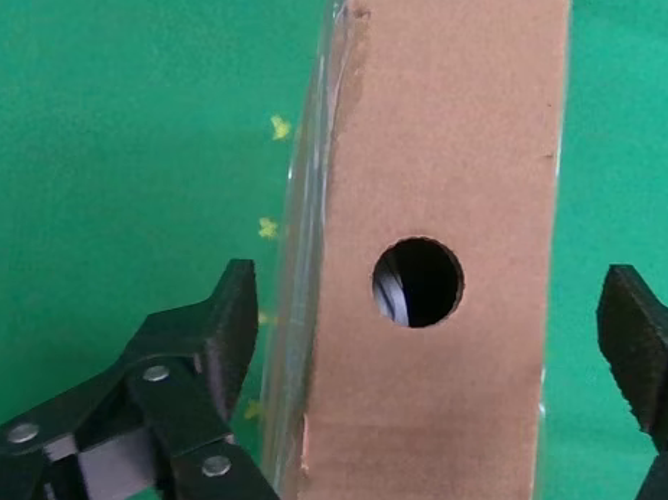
What's the distance from my viewpoint to the point at column 250, row 415?
(A) 721 mm (B) 366 mm
B
Range to the point at column 211, row 25?
(A) 381 mm (B) 629 mm (C) 1037 mm
A
How far is the point at column 582, row 483 from where the picture was taken?
(A) 382 mm (B) 119 mm (C) 213 mm
A
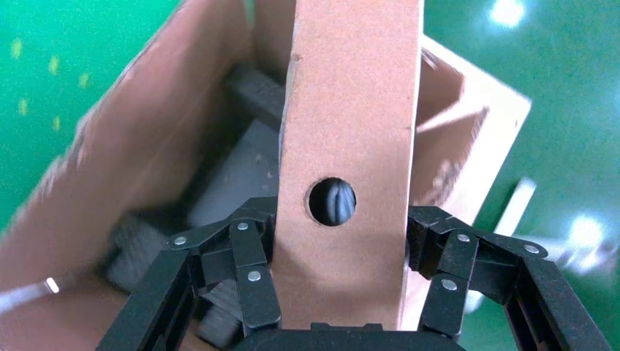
What's the distance from my viewpoint to the point at column 142, row 212?
(A) 412 mm (B) 789 mm (C) 216 mm
A
Range to the point at column 599, row 175?
(A) 242 mm (B) 530 mm
B
How far is the point at column 599, row 271 from where the picture was taken?
(A) 524 mm (B) 115 mm (C) 245 mm
A
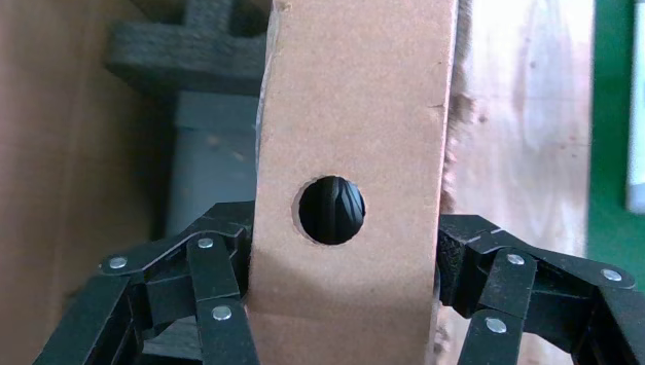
What's the distance from my viewpoint to the point at column 403, row 233?
(A) 123 mm (B) 59 mm
A
Range to the point at column 344, row 306?
(A) 65 mm (B) 124 mm
B
How far is the point at column 190, row 49 from where the picture was taken?
(A) 193 mm (B) 377 mm
B
